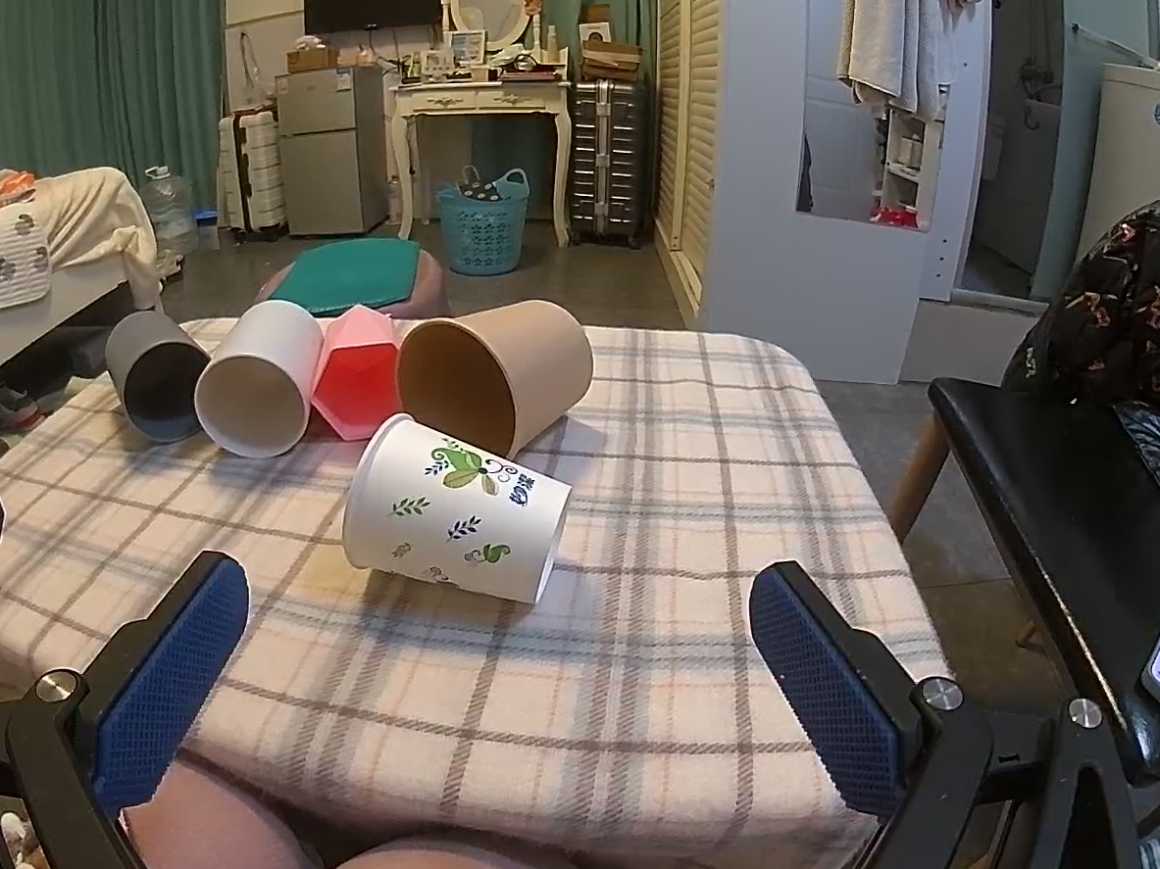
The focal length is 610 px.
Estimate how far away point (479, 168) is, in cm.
270.7
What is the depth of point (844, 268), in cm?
132.2
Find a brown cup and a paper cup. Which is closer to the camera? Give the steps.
Brown cup: pixel (521, 352), depth ~ 30.7 cm
Paper cup: pixel (433, 506), depth ~ 23.0 cm
Depths: 23.0 < 30.7
Closer: paper cup
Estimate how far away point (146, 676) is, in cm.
6.8
